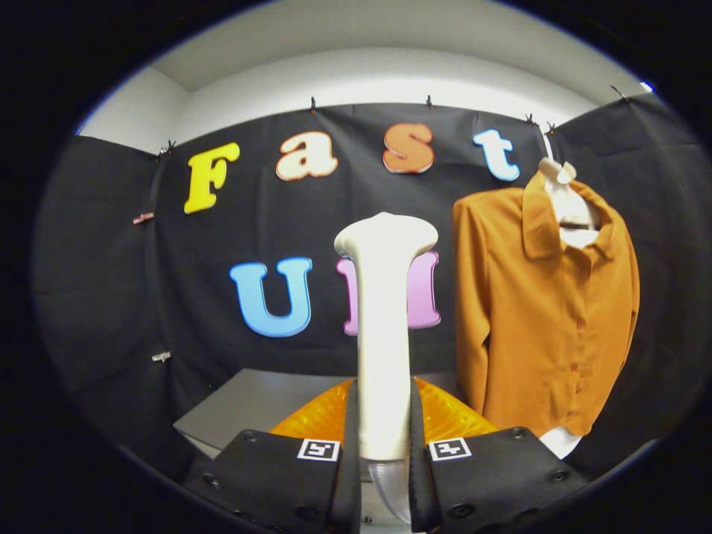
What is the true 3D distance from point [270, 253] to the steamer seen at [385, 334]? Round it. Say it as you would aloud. Thirty inches
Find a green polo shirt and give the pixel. No green polo shirt in view
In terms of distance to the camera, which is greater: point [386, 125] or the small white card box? Can't see any small white card box
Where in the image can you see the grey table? [240, 408]
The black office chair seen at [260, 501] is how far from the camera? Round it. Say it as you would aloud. Not in this picture
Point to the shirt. [544, 311]
